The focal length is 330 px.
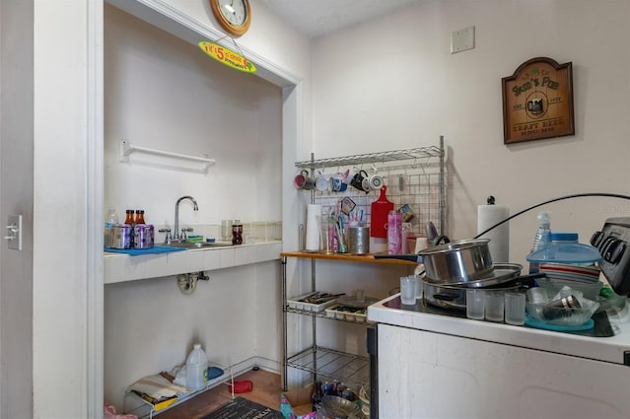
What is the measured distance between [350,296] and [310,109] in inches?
51.9

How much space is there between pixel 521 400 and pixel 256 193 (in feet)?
7.47

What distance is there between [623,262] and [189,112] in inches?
91.3

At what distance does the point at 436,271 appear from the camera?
92 cm

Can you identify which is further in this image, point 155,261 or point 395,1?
point 395,1

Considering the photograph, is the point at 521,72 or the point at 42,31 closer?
the point at 42,31

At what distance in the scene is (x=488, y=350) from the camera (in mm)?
800

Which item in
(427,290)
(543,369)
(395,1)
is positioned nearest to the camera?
(543,369)

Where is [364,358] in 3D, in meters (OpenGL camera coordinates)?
(0.31, -0.93, -2.09)

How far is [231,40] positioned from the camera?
180cm

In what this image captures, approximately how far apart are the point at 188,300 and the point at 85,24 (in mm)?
1612

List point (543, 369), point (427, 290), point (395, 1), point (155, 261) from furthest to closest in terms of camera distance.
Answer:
point (395, 1) > point (155, 261) > point (427, 290) > point (543, 369)

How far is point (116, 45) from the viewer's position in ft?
6.18

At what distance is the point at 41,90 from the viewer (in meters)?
1.13

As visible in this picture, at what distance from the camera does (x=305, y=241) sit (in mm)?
2278

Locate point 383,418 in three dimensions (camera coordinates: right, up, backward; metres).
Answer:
(0.19, -0.58, -0.94)

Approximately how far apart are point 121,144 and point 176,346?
1282mm

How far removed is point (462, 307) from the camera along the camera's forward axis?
2.95 ft

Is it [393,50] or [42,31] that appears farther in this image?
[393,50]

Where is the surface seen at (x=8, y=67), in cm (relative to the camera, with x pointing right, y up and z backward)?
(-120, 56, -131)

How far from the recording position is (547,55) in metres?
1.63

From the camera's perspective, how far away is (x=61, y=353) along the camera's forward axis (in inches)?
46.2

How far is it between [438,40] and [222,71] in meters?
1.52
